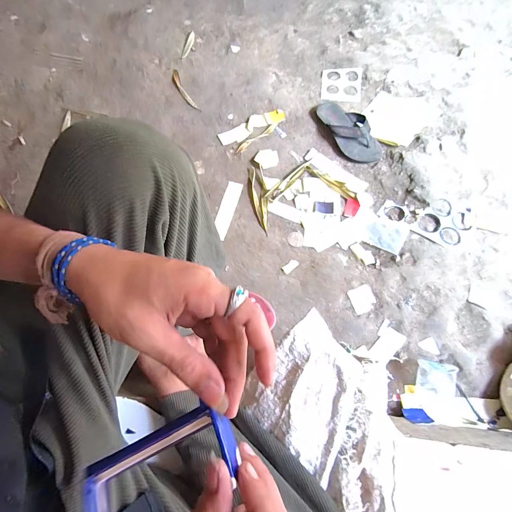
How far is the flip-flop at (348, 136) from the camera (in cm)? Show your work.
Edge pixels: (329, 101), (370, 163)
True span ≈ 23.6 cm
Span in pixels = sqrt((370 - 329)^2 + (163 - 101)^2) = 74 px
Focal length ≈ 290 px
Depth = focal length * true span / span in pixels = 290 * 23.6 / 74 = 92.5 cm
